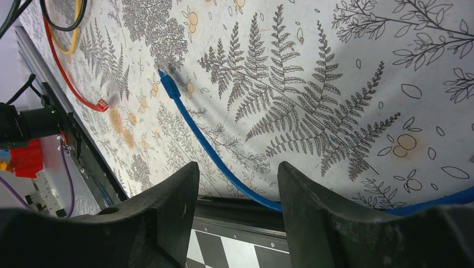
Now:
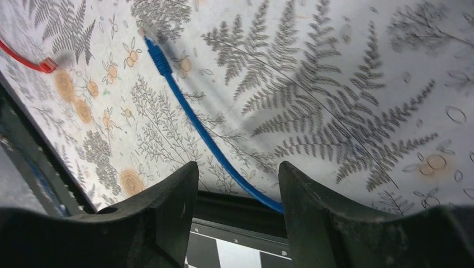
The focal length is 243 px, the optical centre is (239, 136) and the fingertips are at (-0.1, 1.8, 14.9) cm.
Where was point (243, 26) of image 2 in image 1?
[224, 47]
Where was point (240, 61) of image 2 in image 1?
[226, 76]
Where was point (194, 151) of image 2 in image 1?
[206, 160]
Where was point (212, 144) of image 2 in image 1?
[212, 152]
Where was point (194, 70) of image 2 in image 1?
[196, 90]
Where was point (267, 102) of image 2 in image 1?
[252, 108]
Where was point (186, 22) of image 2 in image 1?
[185, 53]
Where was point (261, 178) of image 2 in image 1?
[259, 179]
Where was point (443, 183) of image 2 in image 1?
[419, 163]
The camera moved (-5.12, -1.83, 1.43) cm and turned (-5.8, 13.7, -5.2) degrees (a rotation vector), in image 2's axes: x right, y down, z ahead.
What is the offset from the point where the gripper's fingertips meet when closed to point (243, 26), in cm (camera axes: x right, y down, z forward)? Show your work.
Match in image 1: (224, 47)
Lens distortion: small
Corrected for the turn = (224, 47) rotated by (5.8, -13.7, 5.2) degrees = (172, 9)
Disparity in x = 172 − 243 = -71 px
Pixels from centre = 172 − 239 = -67 px
Depth = (focal length × move right − pixels from centre × move ahead) / disparity = (243 × (-5.12) − (-67) × 1.43) / (-71) = (-1244.16 − (-95.81)) / (-71) = -1148.35 / (-71) = 16.2 cm
Right of the camera = (x − centre x) × depth / focal length = (243 − 239) × 16.2 / 243 = 0.3 cm
Down from the camera = (y − centre y) × depth / focal length = (26 − 136) × 16.2 / 243 = -7.3 cm
Offset = (right, down, depth) − fingertips = (0.3, -7.3, 16.2) − (-0.1, 1.8, 14.9) = (0.4, -9.1, 1.3) cm
If I closed now, would that point be between the fingertips? no
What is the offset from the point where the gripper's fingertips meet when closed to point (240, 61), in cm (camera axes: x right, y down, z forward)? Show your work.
Match in image 1: (226, 76)
Lens distortion: small
Corrected for the turn = (226, 76) rotated by (5.8, -13.7, 5.2) degrees = (172, 42)
Disparity in x = 172 − 240 = -68 px
Pixels from centre = 172 − 239 = -67 px
Depth = (focal length × move right − pixels from centre × move ahead) / disparity = (243 × (-5.12) − (-67) × 1.43) / (-68) = (-1244.16 − (-95.81)) / (-68) = -1148.35 / (-68) = 16.9 cm
Right of the camera = (x − centre x) × depth / focal length = (240 − 239) × 16.9 / 243 = 0.1 cm
Down from the camera = (y − centre y) × depth / focal length = (61 − 136) × 16.9 / 243 = -5.2 cm
Offset = (right, down, depth) − fingertips = (0.1, -5.2, 16.9) − (-0.1, 1.8, 14.9) = (0.2, -7.0, 2.0) cm
If I closed now, would that point be between the fingertips? no
